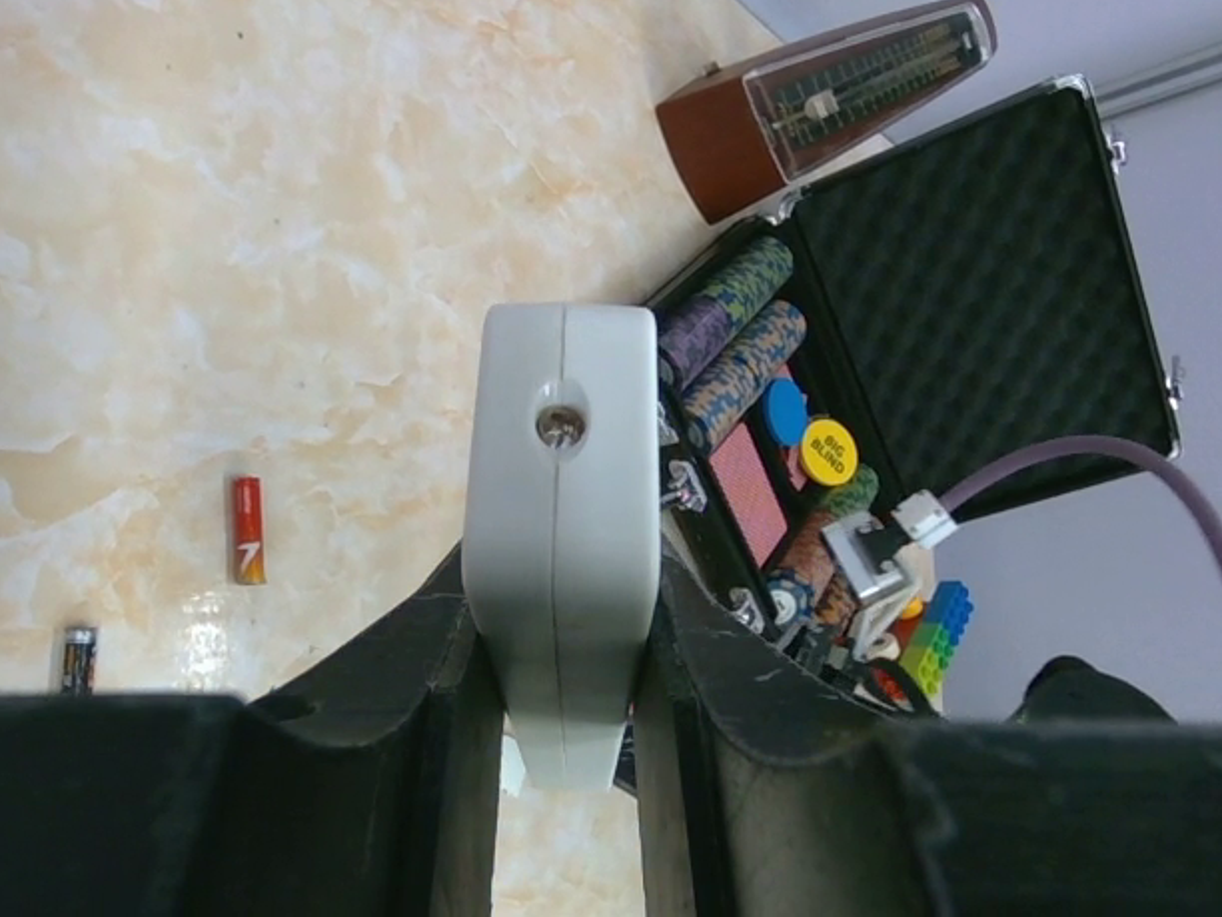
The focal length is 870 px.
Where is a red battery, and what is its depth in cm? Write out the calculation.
Pixel: (248, 492)
Edges: (245, 478), (249, 583)
Apparent size = sqrt((249 - 245)^2 + (583 - 478)^2) = 105 px
Real size: about 4.2 cm
Depth = focal length * real size / apparent size = 870 * 4.2 / 105 = 34.8 cm
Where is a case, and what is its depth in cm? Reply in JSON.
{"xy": [977, 352], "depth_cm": 64.9}
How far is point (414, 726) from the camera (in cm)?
7.7
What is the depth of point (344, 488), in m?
0.386
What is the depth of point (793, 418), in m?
0.631
